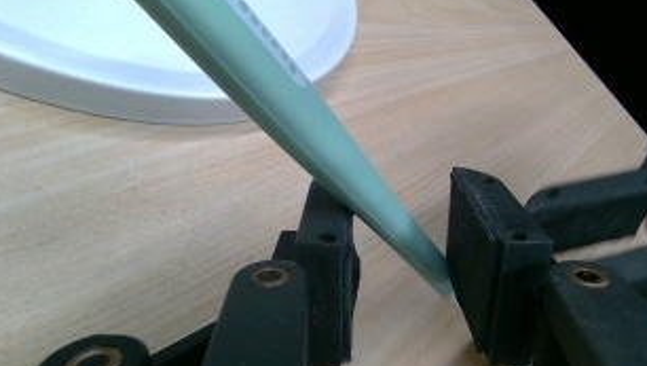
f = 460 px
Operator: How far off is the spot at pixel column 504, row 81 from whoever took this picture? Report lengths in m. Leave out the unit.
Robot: 0.303
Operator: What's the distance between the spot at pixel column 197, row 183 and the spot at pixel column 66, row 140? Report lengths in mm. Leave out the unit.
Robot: 35
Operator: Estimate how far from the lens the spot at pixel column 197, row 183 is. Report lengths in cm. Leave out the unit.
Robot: 14.3
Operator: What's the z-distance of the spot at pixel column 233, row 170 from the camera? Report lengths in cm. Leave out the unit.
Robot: 15.2
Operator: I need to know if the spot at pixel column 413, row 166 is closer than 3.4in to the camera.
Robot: no
